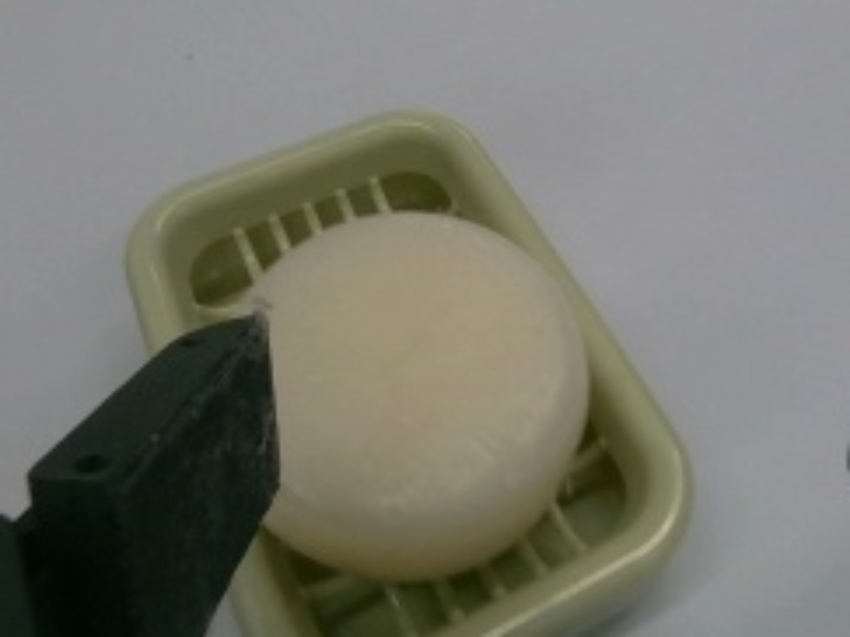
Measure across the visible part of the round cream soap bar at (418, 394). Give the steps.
Actual size ≈ 7.1 cm
Endpoints: (389, 210), (448, 576)
Size in the image = √((448 − 389)² + (576 − 210)²) = 371 px
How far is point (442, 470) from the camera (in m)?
0.12
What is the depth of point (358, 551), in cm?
12.6
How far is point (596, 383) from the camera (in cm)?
15.2
